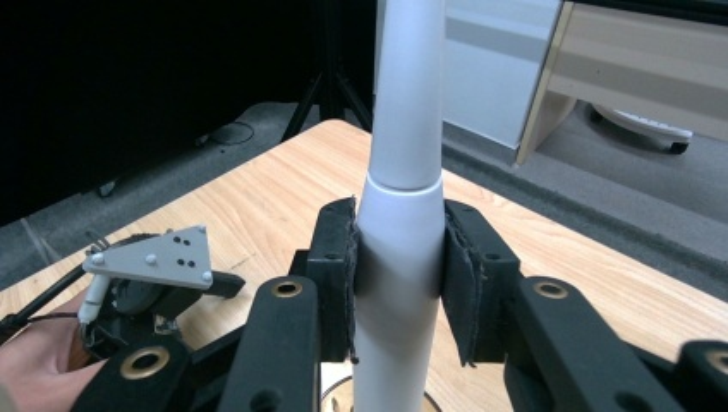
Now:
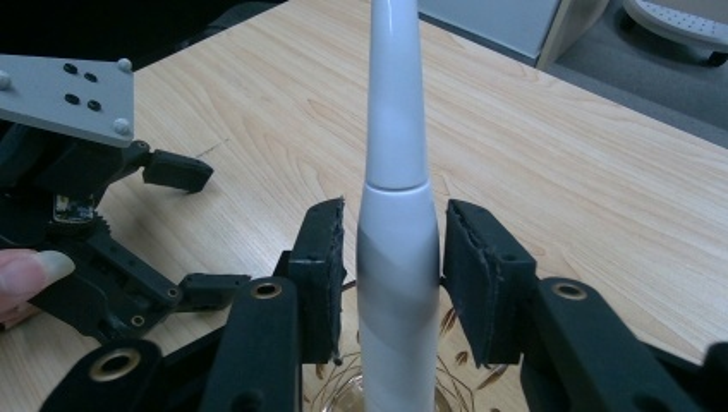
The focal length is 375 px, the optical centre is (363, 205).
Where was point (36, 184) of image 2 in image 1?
[150, 311]
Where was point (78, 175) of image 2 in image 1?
[174, 304]
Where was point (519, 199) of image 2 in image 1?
hidden
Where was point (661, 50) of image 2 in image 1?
[629, 140]
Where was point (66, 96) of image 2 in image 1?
[177, 261]
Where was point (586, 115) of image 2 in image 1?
[529, 231]
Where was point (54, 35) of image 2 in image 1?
[96, 137]
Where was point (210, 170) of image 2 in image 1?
[243, 282]
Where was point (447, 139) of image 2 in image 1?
hidden
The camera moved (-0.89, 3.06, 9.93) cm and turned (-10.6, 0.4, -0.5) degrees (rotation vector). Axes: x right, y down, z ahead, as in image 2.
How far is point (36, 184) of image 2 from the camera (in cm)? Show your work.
Match in image 1: (150, 311)
Lens distortion: small
With the camera's turn undone = (150, 311) rotated by (10.6, -0.4, 0.5) degrees = (153, 237)
Parallax in x = 153 - 36 = 117 px
Pixels from centre = 153 - 363 = -210 px
Depth = (focal length · move right - pixels from centre · move ahead) / parallax = (375 · (-0.89) - (-210) · 9.93) / 117 = (-333.75 - (-2085.3)) / 117 = 1751.55 / 117 = 15.0 cm
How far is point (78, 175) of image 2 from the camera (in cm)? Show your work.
Match in image 1: (174, 304)
Lens distortion: small
With the camera's turn undone = (174, 304) rotated by (10.6, -0.4, 0.5) degrees = (176, 231)
Parallax in x = 176 - 78 = 98 px
Pixels from centre = 176 - 363 = -187 px
Depth = (focal length · move right - pixels from centre · move ahead) / parallax = (375 · (-0.89) - (-187) · 9.93) / 98 = (-333.75 - (-1856.91)) / 98 = 1523.16 / 98 = 15.5 cm
